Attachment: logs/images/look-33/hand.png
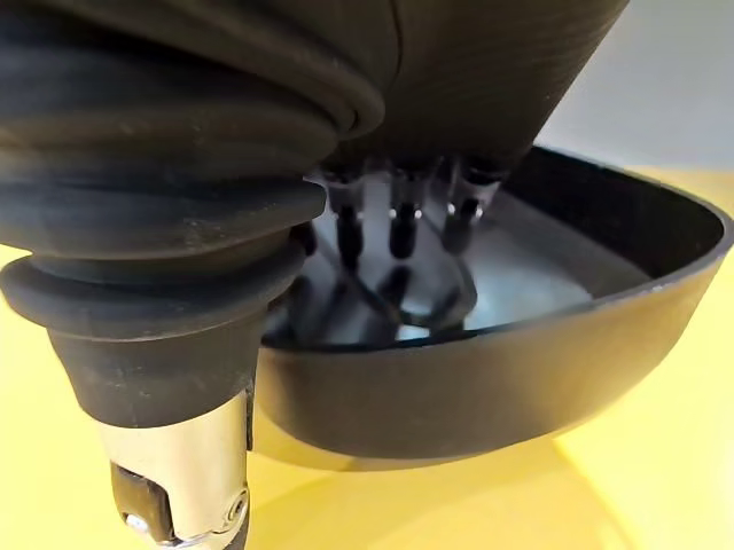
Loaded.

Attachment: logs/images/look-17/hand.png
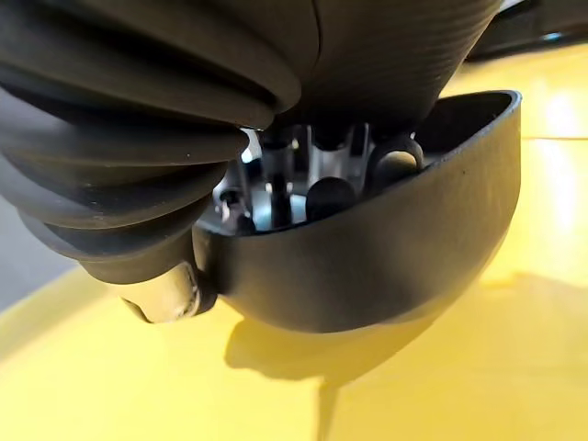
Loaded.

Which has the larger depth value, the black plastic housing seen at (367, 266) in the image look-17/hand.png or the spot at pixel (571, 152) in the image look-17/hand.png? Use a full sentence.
Of the black plastic housing seen at (367, 266) in the image look-17/hand.png and the spot at pixel (571, 152) in the image look-17/hand.png, the more remote from the camera is the spot at pixel (571, 152) in the image look-17/hand.png.
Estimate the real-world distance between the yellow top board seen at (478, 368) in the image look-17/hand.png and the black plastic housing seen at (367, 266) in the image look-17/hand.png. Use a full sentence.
Between the yellow top board seen at (478, 368) in the image look-17/hand.png and the black plastic housing seen at (367, 266) in the image look-17/hand.png, the distance is 5.5 cm.
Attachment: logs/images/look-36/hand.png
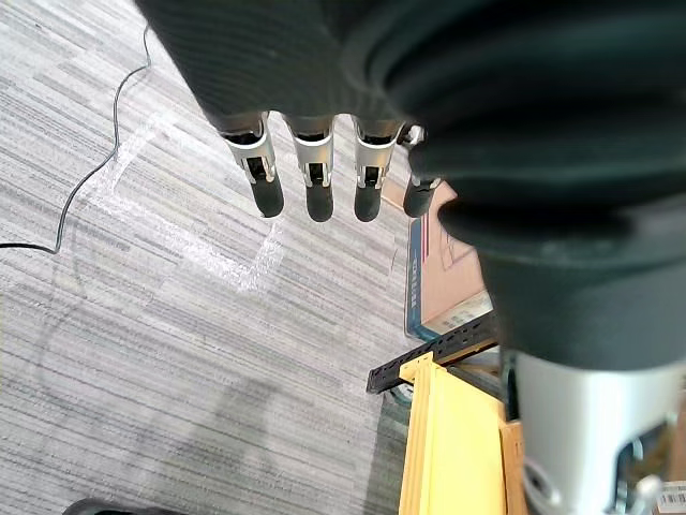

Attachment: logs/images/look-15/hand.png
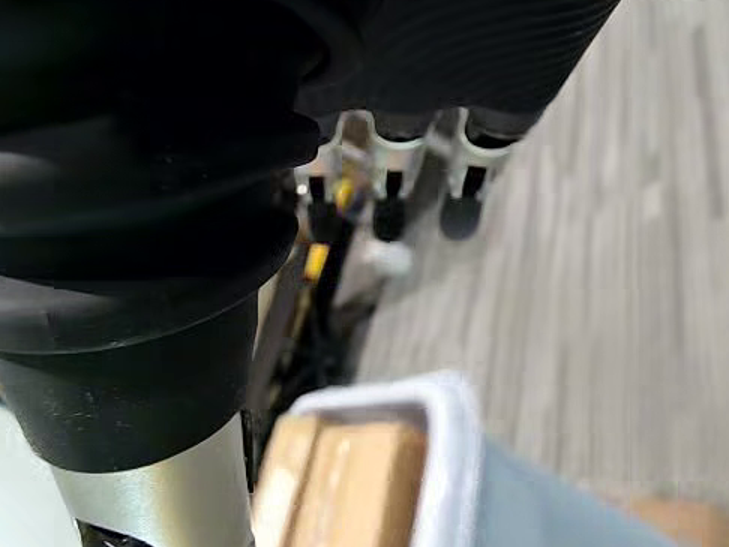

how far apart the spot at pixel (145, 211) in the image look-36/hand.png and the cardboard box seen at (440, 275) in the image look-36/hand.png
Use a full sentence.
The spot at pixel (145, 211) in the image look-36/hand.png and the cardboard box seen at (440, 275) in the image look-36/hand.png sit about 66.7 cm from each other.
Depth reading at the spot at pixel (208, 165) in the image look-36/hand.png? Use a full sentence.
The spot at pixel (208, 165) in the image look-36/hand.png has a depth from the camera of 78.7 cm.
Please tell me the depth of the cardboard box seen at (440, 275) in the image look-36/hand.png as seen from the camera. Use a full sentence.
The depth at the cardboard box seen at (440, 275) in the image look-36/hand.png is 80.9 cm.
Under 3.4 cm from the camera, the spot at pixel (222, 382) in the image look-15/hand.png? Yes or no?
no
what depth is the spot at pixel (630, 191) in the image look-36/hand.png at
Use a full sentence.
From the lens, the spot at pixel (630, 191) in the image look-36/hand.png is about 4.4 cm away.
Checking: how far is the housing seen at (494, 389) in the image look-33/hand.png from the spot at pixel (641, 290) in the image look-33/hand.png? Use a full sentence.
From the housing seen at (494, 389) in the image look-33/hand.png to the spot at pixel (641, 290) in the image look-33/hand.png it is 4.8 cm.
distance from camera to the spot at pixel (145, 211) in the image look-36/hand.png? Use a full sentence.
Relative to the camera, the spot at pixel (145, 211) in the image look-36/hand.png sits at a depth of 65.0 cm.
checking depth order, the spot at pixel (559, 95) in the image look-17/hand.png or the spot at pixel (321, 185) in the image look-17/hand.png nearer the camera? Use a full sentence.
Of the spot at pixel (559, 95) in the image look-17/hand.png and the spot at pixel (321, 185) in the image look-17/hand.png, the lower depth value goes to the spot at pixel (321, 185) in the image look-17/hand.png.
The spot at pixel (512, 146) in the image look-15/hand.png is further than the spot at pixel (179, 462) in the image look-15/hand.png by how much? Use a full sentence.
Compared with the spot at pixel (179, 462) in the image look-15/hand.png, the spot at pixel (512, 146) in the image look-15/hand.png is farther from the lens by 4.1 cm.
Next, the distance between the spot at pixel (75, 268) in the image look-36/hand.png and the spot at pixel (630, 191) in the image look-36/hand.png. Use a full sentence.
distance from the spot at pixel (75, 268) in the image look-36/hand.png to the spot at pixel (630, 191) in the image look-36/hand.png is roughly 70.1 cm
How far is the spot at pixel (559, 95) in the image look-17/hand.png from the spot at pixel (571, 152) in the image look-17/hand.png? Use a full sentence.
The straight-line distance between the spot at pixel (559, 95) in the image look-17/hand.png and the spot at pixel (571, 152) in the image look-17/hand.png is 9.4 cm.
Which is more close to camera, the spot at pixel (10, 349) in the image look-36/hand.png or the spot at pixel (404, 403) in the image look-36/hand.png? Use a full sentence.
Between the spot at pixel (404, 403) in the image look-36/hand.png and the spot at pixel (10, 349) in the image look-36/hand.png, the nearer to the camera turns out to be the spot at pixel (10, 349) in the image look-36/hand.png.
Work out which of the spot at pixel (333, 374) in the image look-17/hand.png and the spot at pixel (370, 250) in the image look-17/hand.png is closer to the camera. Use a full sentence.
Of the spot at pixel (333, 374) in the image look-17/hand.png and the spot at pixel (370, 250) in the image look-17/hand.png, nearest the camera position is the spot at pixel (370, 250) in the image look-17/hand.png.
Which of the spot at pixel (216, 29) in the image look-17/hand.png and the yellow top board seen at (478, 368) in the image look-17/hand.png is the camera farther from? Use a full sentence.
Of the spot at pixel (216, 29) in the image look-17/hand.png and the yellow top board seen at (478, 368) in the image look-17/hand.png, the one sitting further away is the yellow top board seen at (478, 368) in the image look-17/hand.png.
